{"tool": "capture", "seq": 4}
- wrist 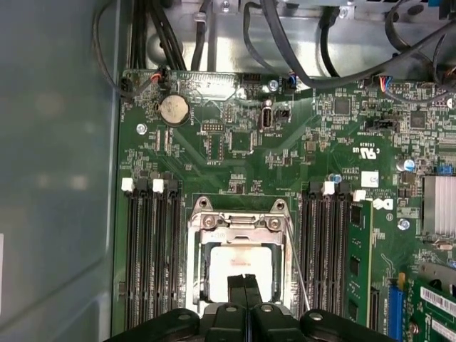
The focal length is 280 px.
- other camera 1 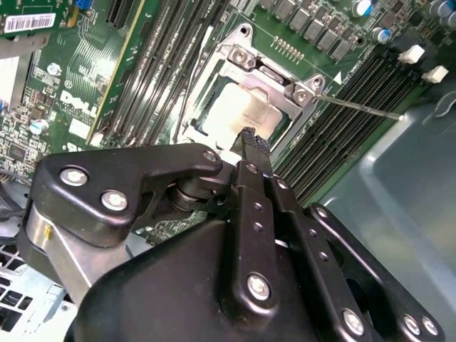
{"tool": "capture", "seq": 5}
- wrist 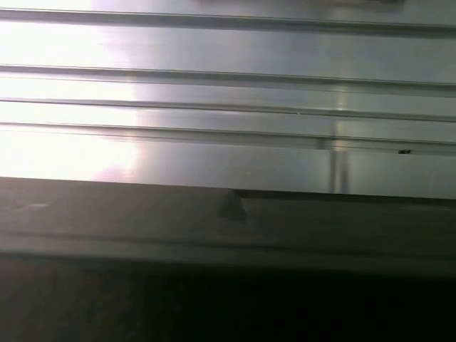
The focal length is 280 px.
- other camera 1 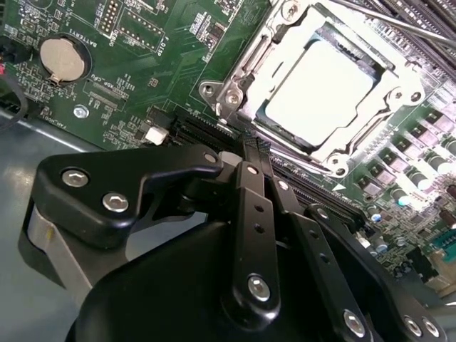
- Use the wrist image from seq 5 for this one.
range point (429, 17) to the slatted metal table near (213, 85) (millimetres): 154
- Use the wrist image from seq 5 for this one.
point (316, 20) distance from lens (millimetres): 193
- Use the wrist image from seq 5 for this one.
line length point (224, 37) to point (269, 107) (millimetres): 57
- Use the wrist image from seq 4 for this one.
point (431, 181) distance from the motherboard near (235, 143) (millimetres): 144
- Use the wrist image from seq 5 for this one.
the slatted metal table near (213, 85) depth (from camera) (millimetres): 197
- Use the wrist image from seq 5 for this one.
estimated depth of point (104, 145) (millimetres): 210
